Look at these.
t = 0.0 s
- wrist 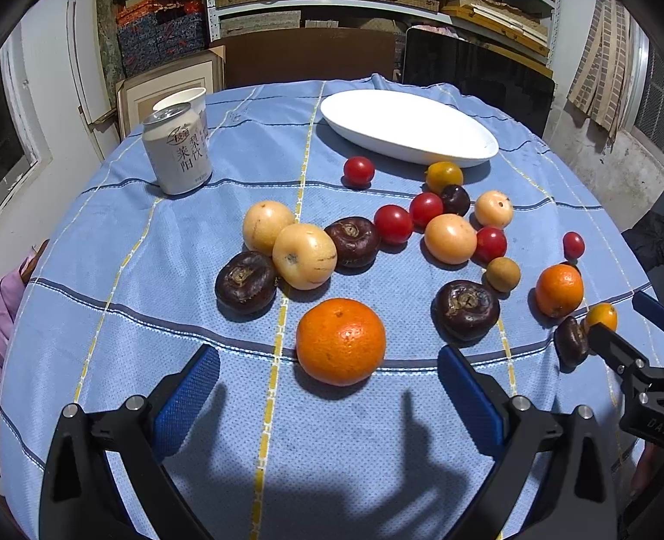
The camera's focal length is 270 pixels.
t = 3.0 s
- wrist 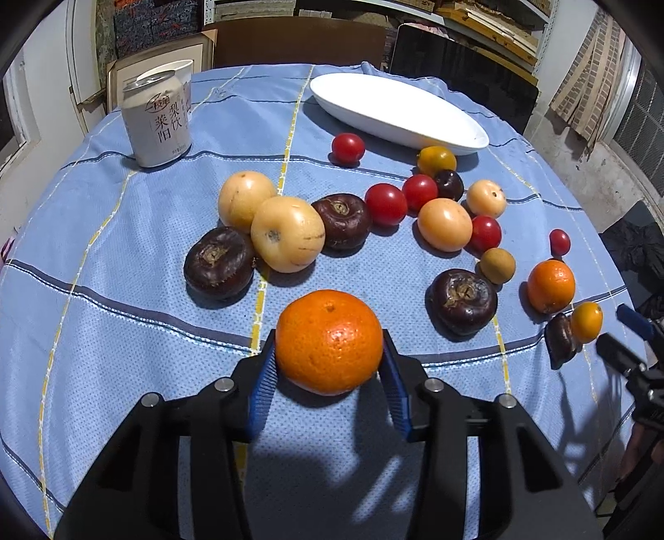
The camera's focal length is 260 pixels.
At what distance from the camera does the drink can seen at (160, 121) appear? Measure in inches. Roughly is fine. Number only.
6

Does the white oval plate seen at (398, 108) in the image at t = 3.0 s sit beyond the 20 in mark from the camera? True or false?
False.

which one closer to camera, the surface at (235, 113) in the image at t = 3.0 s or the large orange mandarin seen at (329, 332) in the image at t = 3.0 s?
large orange mandarin seen at (329, 332) in the image at t = 3.0 s

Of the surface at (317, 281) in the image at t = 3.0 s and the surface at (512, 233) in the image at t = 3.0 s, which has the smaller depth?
surface at (317, 281) in the image at t = 3.0 s

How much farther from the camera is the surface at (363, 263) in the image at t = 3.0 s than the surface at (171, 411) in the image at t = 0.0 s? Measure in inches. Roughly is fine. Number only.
4

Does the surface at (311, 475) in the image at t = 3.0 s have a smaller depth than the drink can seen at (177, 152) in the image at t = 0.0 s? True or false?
True.

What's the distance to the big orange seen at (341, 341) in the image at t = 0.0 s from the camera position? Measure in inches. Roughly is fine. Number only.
5

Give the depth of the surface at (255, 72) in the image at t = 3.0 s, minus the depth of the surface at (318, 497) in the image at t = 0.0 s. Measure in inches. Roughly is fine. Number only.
12

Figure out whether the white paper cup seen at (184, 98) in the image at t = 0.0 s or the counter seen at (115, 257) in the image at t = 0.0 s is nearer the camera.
counter

